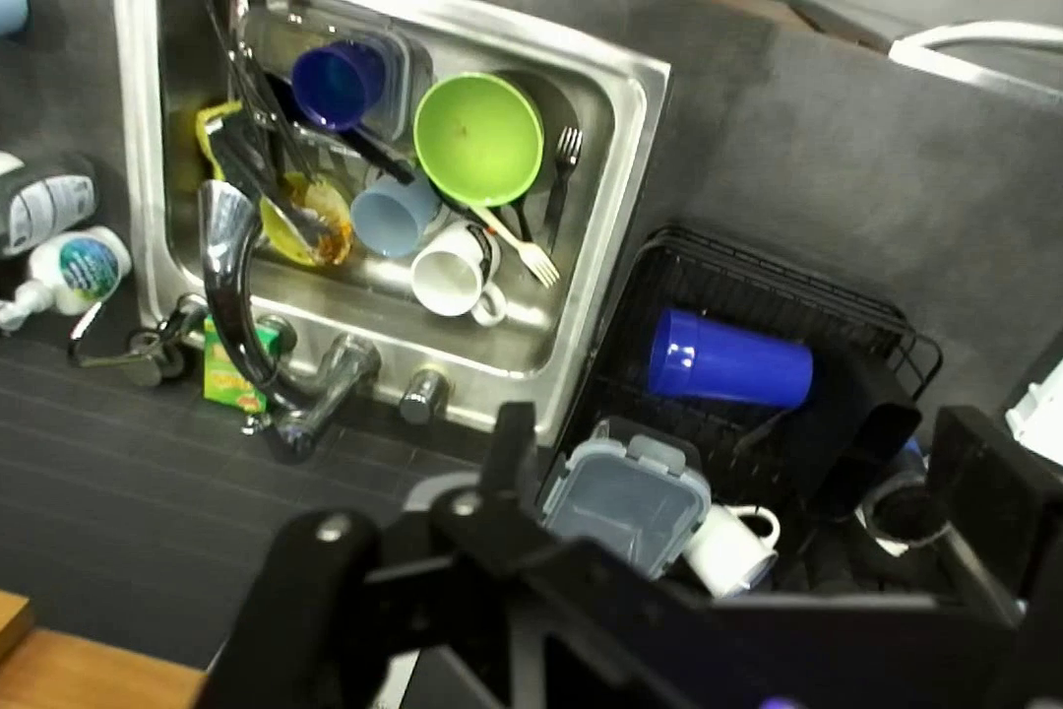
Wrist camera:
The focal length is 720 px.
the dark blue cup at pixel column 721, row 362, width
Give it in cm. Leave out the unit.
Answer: 7.7
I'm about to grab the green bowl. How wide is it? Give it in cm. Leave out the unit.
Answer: 14.4
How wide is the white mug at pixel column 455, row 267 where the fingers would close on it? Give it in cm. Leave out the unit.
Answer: 10.1
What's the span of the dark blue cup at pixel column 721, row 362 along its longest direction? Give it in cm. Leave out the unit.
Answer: 17.6
